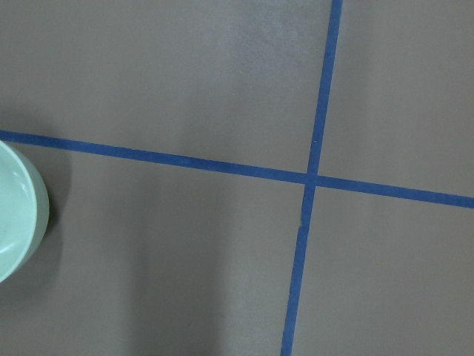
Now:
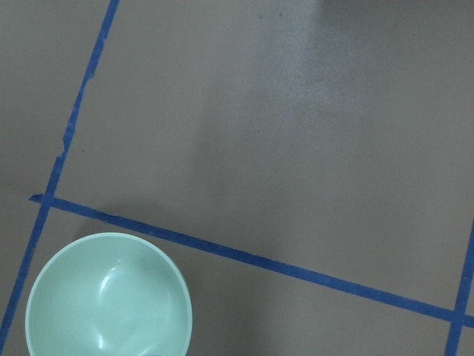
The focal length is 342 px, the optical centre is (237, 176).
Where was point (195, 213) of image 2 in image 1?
[53, 115]
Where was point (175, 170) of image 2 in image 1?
[28, 74]
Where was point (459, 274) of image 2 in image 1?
[309, 138]
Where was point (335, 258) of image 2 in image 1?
[192, 139]
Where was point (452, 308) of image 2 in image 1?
[305, 171]
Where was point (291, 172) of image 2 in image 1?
[142, 62]
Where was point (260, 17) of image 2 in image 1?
out of view
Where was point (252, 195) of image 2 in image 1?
[106, 89]
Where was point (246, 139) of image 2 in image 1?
[95, 35]
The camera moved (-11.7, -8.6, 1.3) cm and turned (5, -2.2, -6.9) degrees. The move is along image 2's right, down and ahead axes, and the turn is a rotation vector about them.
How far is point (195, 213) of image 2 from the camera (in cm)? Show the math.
Match in image 1: (53, 115)
Lens distortion: small
Corrected for the turn = (53, 115) rotated by (-5, 2.2, 6.9) degrees = (79, 126)
Disparity in x = 79 - 195 = -116 px
Pixels from centre = 79 - 237 = -158 px
Depth = (focal length · move right - pixels from centre · move ahead) / disparity = (342 · (-11.7) - (-158) · 1.3) / (-116) = (-4001.4 - (-205.4)) / (-116) = -3796 / (-116) = 32.7 cm
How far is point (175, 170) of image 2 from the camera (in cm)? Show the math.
Match in image 1: (28, 74)
Lens distortion: small
Corrected for the turn = (28, 74) rotated by (-5, 2.2, 6.9) degrees = (62, 85)
Disparity in x = 62 - 175 = -113 px
Pixels from centre = 62 - 237 = -175 px
Depth = (focal length · move right - pixels from centre · move ahead) / disparity = (342 · (-11.7) - (-175) · 1.3) / (-113) = (-4001.4 - (-227.5)) / (-113) = -3773.9 / (-113) = 33.4 cm
